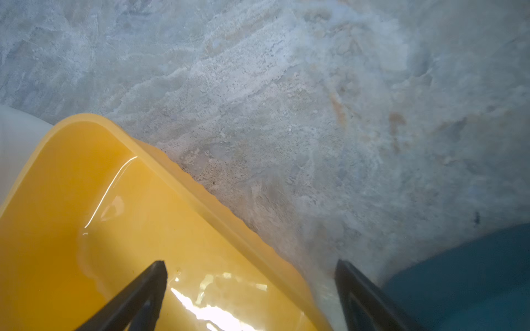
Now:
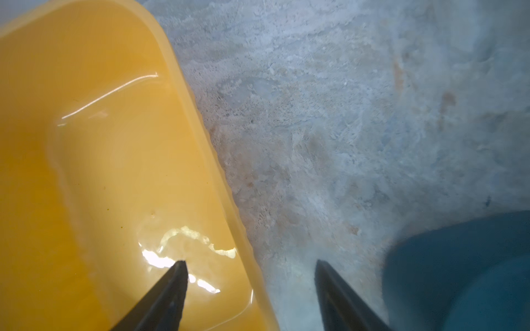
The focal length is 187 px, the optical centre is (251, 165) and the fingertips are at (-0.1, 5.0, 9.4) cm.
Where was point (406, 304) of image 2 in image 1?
out of view
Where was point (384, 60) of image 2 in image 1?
[322, 99]
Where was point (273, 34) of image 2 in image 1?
[218, 104]
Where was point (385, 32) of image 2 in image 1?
[316, 75]
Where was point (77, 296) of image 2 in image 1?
out of view
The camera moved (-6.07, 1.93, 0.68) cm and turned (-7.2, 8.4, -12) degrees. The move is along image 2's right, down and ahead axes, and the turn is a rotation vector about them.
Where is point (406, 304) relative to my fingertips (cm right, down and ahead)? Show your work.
In image 1: out of view, so can't triangulate
Depth: about 11.3 cm
Right of the camera: about 9.5 cm
Down from the camera: about 7.9 cm
From the fingertips = (right, down, depth) - fingertips = (9.5, 7.9, 11.3) - (-0.1, 5.0, 9.4) = (9.6, 2.9, 1.9) cm
Between the fingers? no
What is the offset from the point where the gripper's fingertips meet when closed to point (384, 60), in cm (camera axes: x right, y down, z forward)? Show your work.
In image 1: (322, 99)
Lens distortion: small
Corrected for the turn = (322, 99) rotated by (7.2, -8.4, 12) degrees = (309, 89)
Disparity in x = 309 - 384 = -75 px
Pixels from centre = 309 - 251 = 58 px
Depth = (focal length * move right - pixels from centre * move ahead) / disparity = (187 * (-6.07) - 58 * 0.68) / (-75) = (-1135.09 - 39.44) / (-75) = -1174.53 / (-75) = 15.7 cm
Right of the camera: about 11.3 cm
Down from the camera: about -8.3 cm
From the fingertips = (right, down, depth) - fingertips = (11.3, -8.3, 15.7) - (-0.1, 5.0, 9.4) = (11.4, -13.3, 6.3) cm
Between the fingers? no
